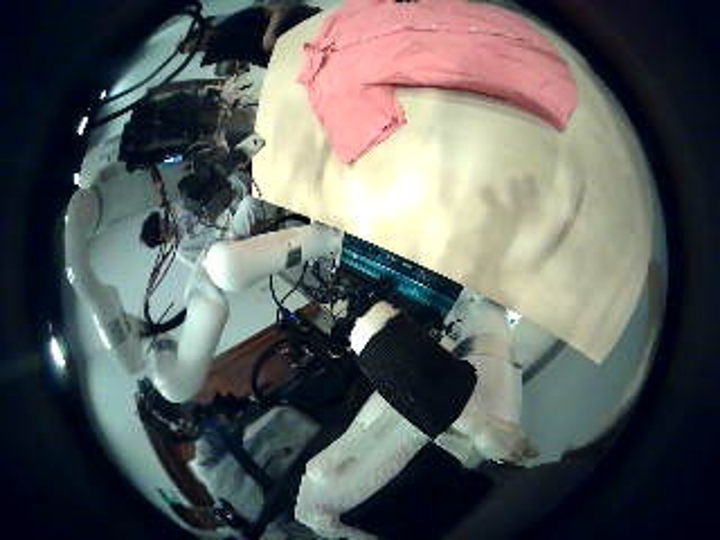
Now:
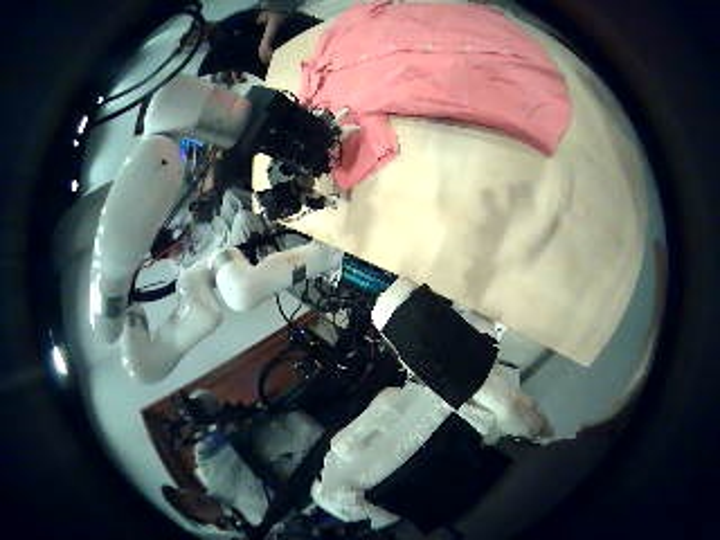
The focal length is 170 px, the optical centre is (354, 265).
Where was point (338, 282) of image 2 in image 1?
[337, 268]
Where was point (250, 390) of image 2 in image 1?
[245, 382]
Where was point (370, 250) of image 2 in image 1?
[371, 230]
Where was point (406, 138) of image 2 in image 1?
[410, 108]
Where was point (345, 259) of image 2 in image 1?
[345, 243]
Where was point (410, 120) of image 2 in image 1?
[415, 91]
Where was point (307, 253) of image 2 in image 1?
[303, 233]
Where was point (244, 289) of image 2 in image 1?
[230, 267]
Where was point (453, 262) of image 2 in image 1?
[463, 241]
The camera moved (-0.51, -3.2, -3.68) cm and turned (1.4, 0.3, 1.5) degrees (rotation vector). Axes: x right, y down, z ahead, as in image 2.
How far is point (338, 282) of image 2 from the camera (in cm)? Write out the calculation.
Match in image 1: (337, 268)
Lens distortion: small
Corrected for the turn = (337, 268) rotated by (-1.4, -0.3, -1.5) degrees = (336, 273)
Parallax in y = 273 - 282 = -9 px, too small to triangulate
Estimated depth ~ 56.0 cm
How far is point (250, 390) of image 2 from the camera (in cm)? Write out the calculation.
Match in image 1: (245, 382)
Lens distortion: too large to triangulate
Estimated depth ~ 106.1 cm
